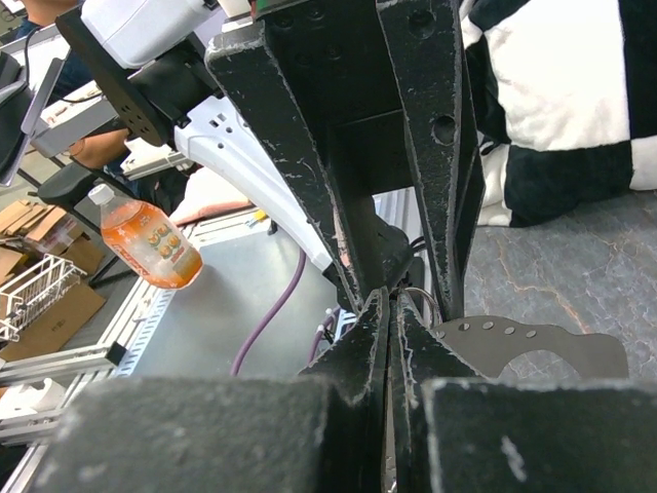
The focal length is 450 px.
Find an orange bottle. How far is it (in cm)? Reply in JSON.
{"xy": [145, 238], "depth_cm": 68.9}
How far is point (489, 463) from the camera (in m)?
0.03
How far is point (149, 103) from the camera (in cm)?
40.0
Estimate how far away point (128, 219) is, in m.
0.67
